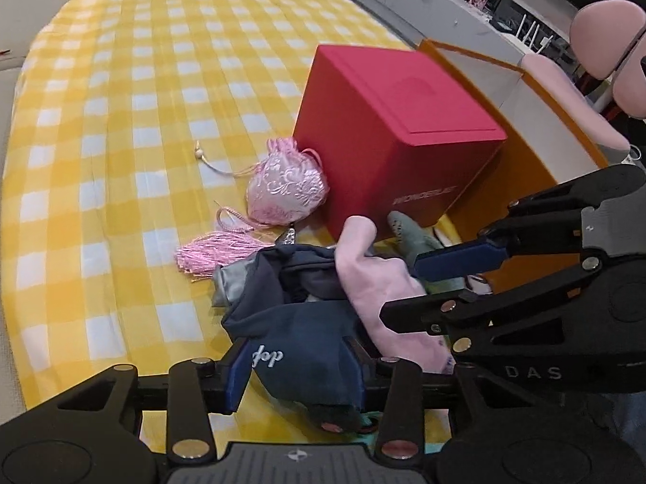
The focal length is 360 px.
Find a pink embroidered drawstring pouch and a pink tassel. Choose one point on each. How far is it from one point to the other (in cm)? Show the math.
Pink embroidered drawstring pouch: pixel (286, 186), depth: about 25.2 cm
Pink tassel: pixel (219, 255), depth: about 24.7 cm
Difference across the image: about 6.9 cm
Depth difference = 25.2 - 24.7 = 0.5 cm
Total distance = sqrt(difference across the image^2 + depth difference^2) = sqrt(6.9^2 + 0.5^2) = 6.9 cm
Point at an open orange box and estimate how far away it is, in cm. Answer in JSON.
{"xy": [528, 171], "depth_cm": 22.4}
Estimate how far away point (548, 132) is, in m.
0.357
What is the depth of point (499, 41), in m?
1.241
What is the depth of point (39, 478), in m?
0.040
